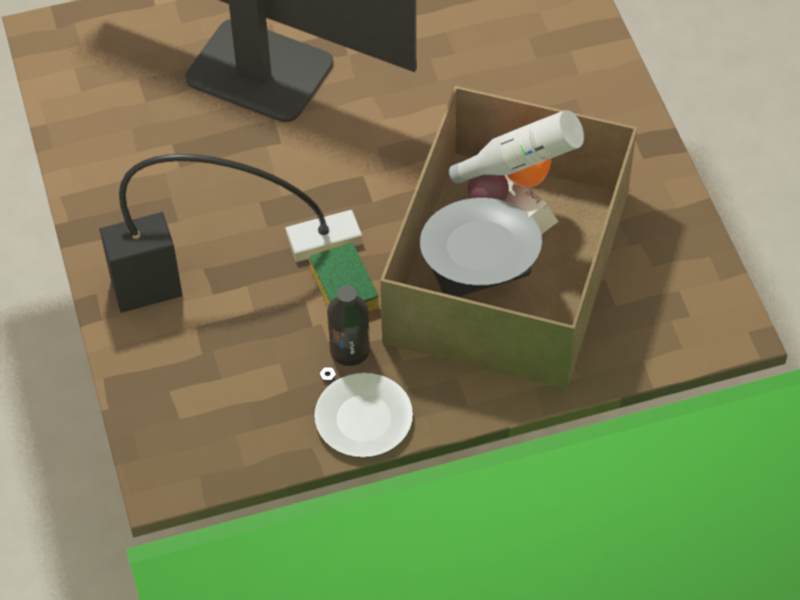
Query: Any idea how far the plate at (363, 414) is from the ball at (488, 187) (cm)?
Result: 41
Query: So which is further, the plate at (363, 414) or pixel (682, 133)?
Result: pixel (682, 133)
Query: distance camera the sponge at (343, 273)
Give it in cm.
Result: 316
